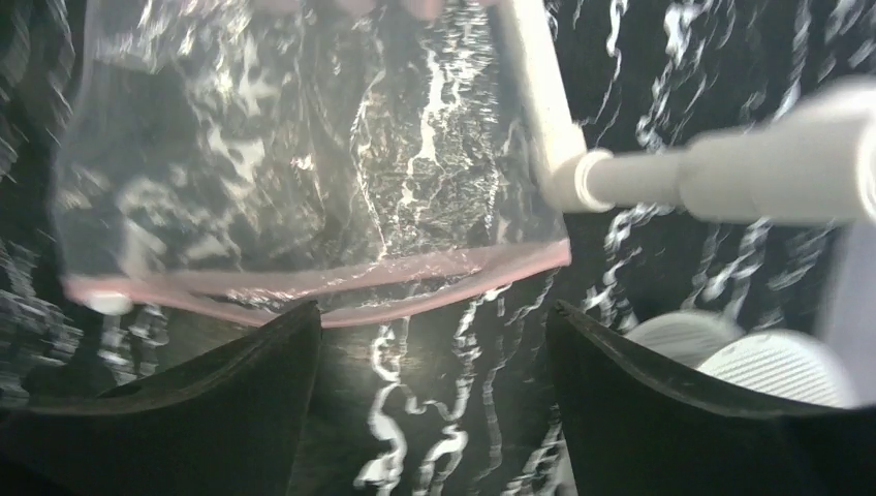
TCP to the bag at 293,162 along tool axis ... 4.3 in
the bag at 293,162 left/right of gripper ... Left
